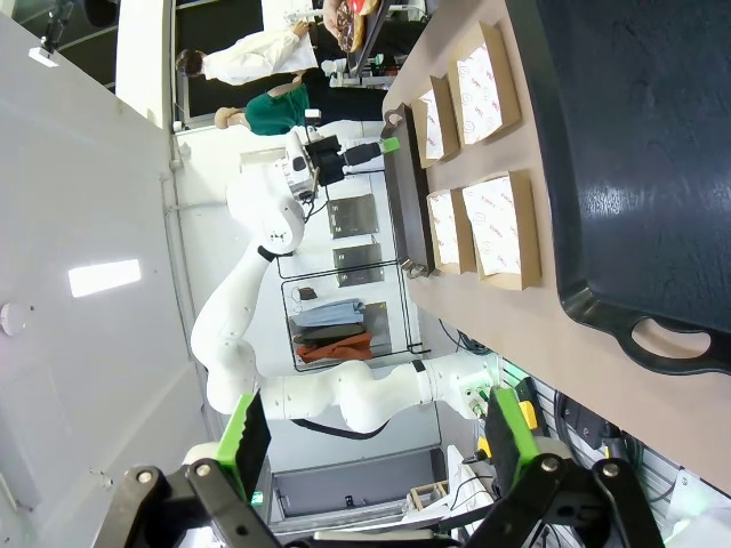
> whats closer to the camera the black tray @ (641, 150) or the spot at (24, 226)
the black tray @ (641, 150)
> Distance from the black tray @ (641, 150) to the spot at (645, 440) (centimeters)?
25.2cm
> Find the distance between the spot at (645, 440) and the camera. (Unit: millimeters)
300mm
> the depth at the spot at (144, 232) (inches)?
133.5in
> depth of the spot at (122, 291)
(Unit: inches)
111.4in
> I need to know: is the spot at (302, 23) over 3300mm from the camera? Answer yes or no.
no
